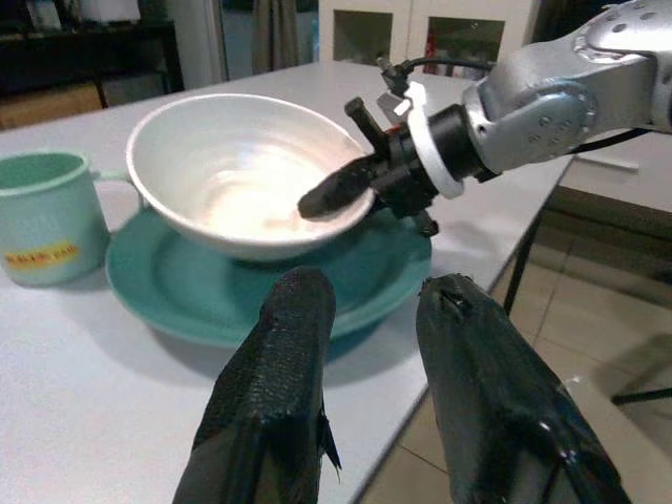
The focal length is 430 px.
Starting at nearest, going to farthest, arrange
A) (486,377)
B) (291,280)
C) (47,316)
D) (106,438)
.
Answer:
(486,377), (291,280), (106,438), (47,316)

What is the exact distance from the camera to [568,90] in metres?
0.22

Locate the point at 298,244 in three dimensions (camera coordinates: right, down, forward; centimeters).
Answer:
(-2.2, -0.5, 24.5)

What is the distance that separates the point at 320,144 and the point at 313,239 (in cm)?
12.0

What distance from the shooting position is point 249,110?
0.33 meters

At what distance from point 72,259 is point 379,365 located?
237 mm

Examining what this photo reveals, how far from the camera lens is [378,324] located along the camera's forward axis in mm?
281

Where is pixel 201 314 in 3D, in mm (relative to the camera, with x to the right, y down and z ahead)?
(-86, 40, 270)

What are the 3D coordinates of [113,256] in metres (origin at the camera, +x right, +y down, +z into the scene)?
(-0.155, 0.003, 0.295)

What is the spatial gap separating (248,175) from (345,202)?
3.53 inches

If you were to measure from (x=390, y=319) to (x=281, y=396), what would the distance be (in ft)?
0.76

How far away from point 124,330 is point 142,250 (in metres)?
0.06

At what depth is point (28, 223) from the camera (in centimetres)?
28.8

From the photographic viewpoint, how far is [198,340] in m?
0.23

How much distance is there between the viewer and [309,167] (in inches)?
13.42

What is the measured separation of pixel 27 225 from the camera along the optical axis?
0.29 metres

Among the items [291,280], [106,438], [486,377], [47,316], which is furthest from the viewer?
[47,316]

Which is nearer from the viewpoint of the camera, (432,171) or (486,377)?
(486,377)

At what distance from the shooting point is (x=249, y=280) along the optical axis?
0.32 metres

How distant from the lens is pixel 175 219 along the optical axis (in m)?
0.23

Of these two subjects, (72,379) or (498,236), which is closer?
(72,379)

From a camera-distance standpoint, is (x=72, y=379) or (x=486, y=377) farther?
(x=72, y=379)

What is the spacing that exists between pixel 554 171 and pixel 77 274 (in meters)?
0.50
